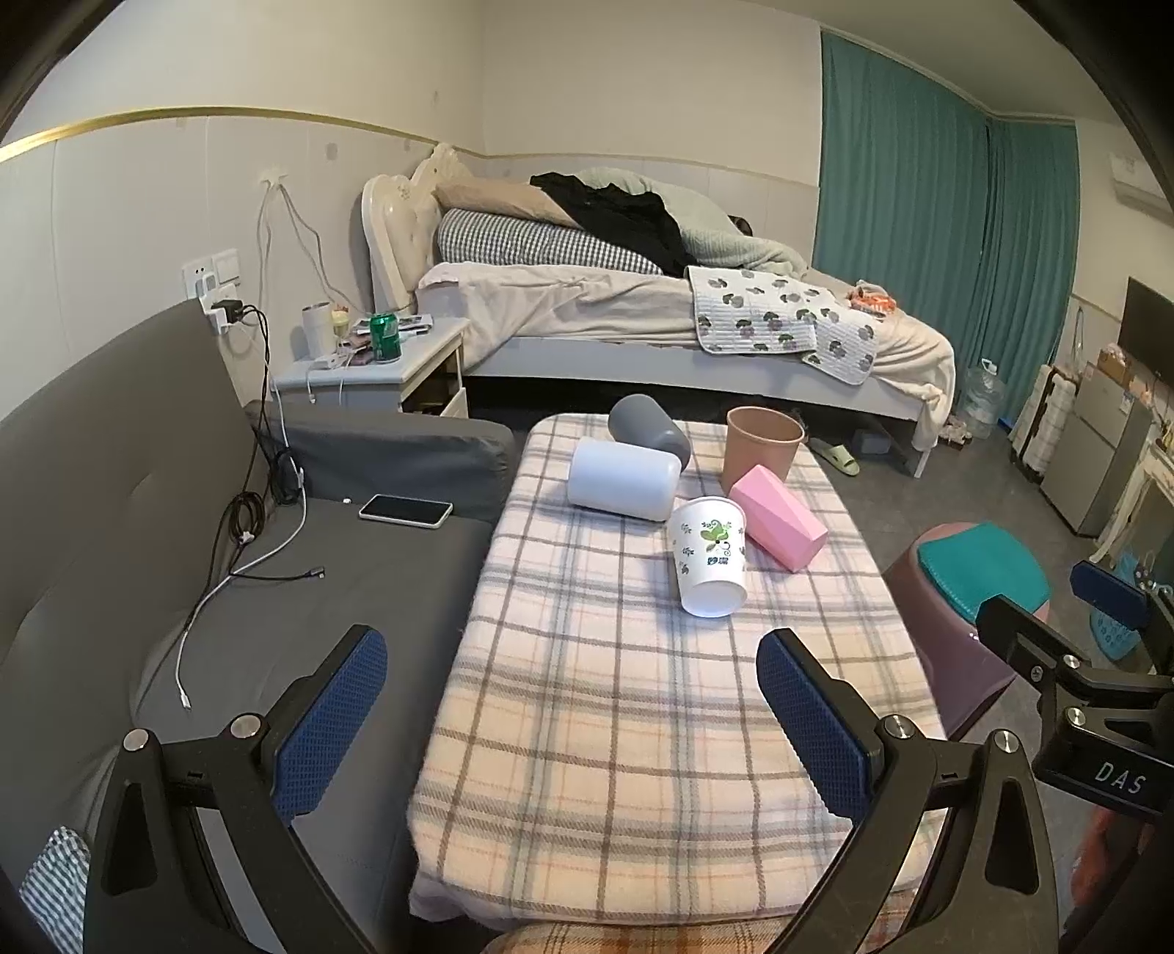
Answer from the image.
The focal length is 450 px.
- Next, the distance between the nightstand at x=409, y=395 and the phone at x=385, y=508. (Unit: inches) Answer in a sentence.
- The straight-line distance between the nightstand at x=409, y=395 and the phone at x=385, y=508 is 13.7 inches.
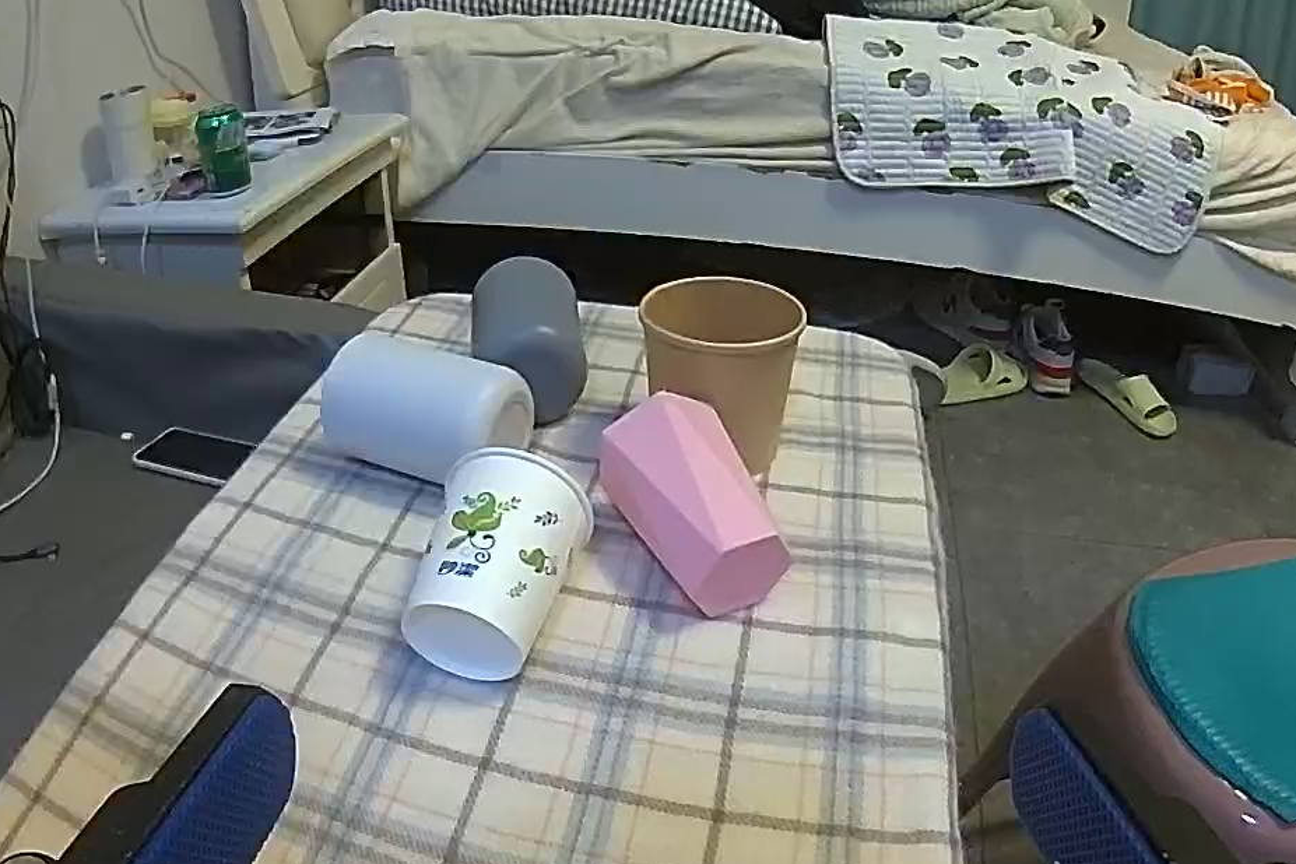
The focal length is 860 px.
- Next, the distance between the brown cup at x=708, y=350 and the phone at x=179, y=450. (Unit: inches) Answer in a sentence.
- The straight-line distance between the brown cup at x=708, y=350 and the phone at x=179, y=450 is 24.8 inches.
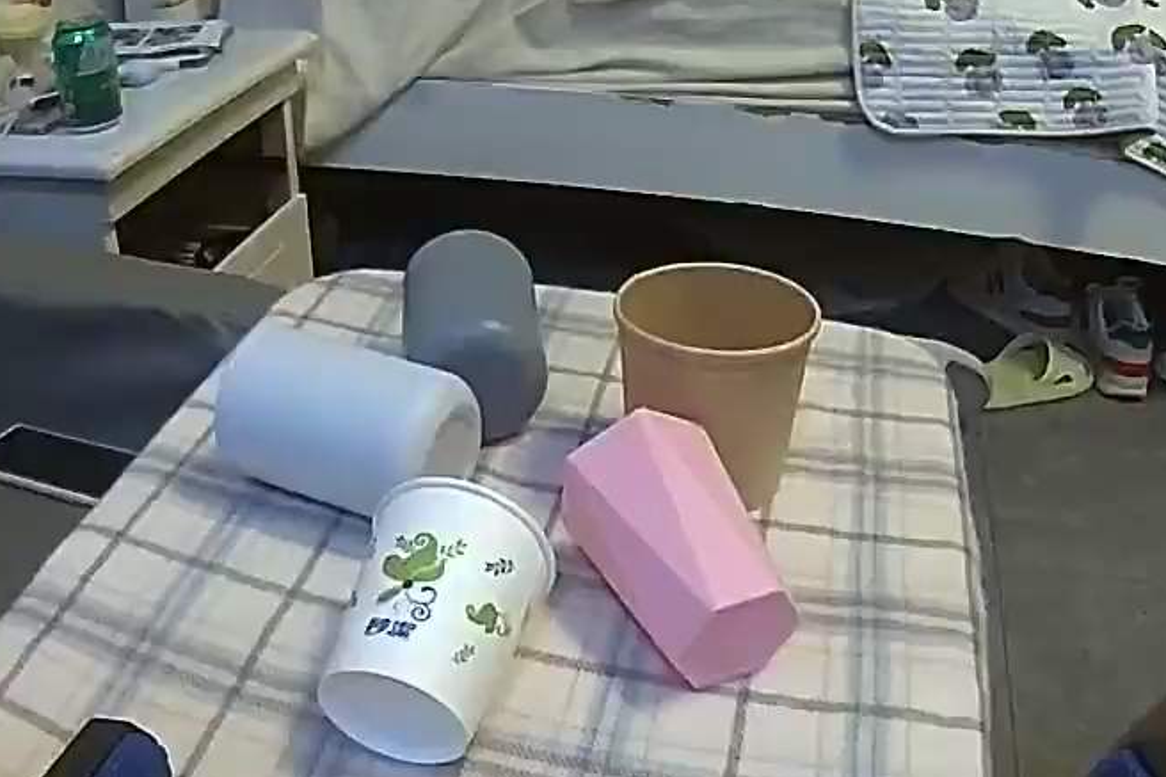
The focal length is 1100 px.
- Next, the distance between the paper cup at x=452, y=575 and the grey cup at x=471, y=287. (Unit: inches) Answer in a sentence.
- The straight-line distance between the paper cup at x=452, y=575 and the grey cup at x=471, y=287 is 8.0 inches.
